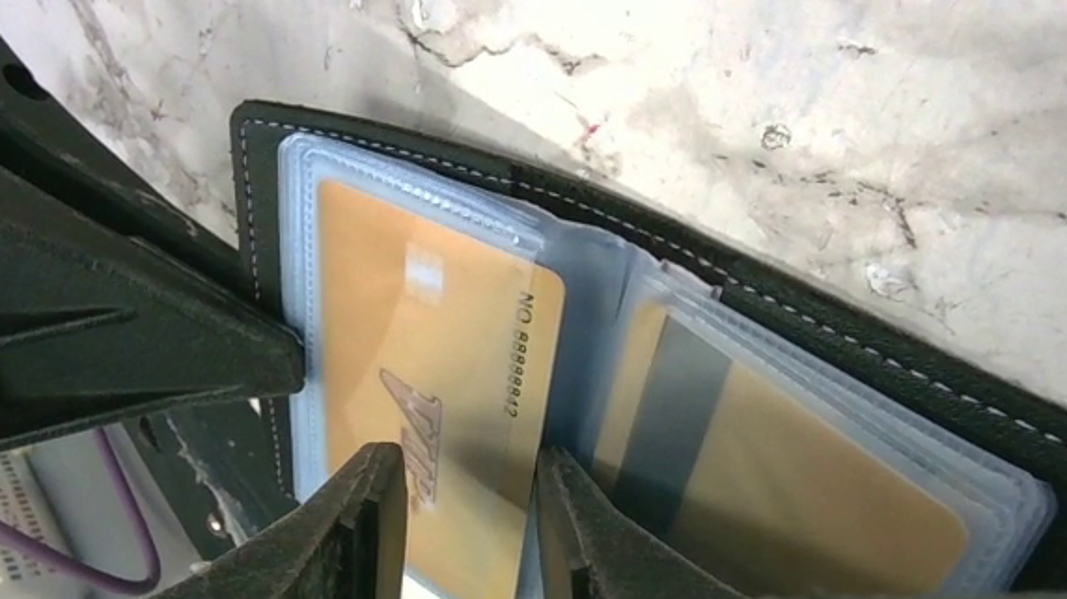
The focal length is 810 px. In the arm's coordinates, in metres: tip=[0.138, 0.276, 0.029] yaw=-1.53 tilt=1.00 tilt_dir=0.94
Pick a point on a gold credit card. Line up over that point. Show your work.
Gold credit card: pixel (441, 306)
Spot straight below the gripper: (480, 458)
Error right in the image ≈ -0.005 m
Error up in the image ≈ 0.029 m
Image right, in the arm's axes = (cos(yaw), sin(yaw)) = (cos(-1.53), sin(-1.53)) = (0.041, -0.999)
Image up, in the arm's axes = (-sin(yaw), cos(yaw)) = (0.999, 0.041)
Move = error right × image right + error up × image up = -0.005 × (0.041, -0.999) + 0.029 × (0.999, 0.041) = (0.029, 0.006) m
New position = tip + move = (0.138, 0.276) + (0.029, 0.006) = (0.167, 0.282) m
Length of the move = √(0.029² + 0.006²) = 0.030 m
Lined up to begin with (within 0.02 m)? 0.030 ≥ 0.02, so no
